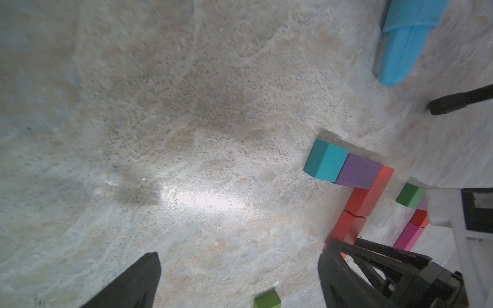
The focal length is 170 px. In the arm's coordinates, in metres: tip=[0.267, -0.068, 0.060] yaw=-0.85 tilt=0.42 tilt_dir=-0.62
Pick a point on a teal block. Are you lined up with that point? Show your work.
Teal block: at (326, 160)
Where the gripper would land: (216, 207)
Error right in the picture ≈ 0.093 m
Error up in the picture ≈ 0.029 m
Picture right, in the arm's axes = (cos(yaw), sin(yaw)) = (cos(-0.85), sin(-0.85)) = (0.660, -0.751)
Picture up, in the arm's axes = (-sin(yaw), cos(yaw)) = (0.751, 0.660)
Move = error right · picture right + error up · picture up = 0.093 · (0.660, -0.751) + 0.029 · (0.751, 0.660) = (0.083, -0.051) m
Goal = tip + move = (0.267, -0.068) + (0.083, -0.051) = (0.350, -0.119) m
Length of the move = √(0.083² + (-0.051)²) = 0.097 m
Lined up (within 0.02 m)? 0.097 ≥ 0.02, so no
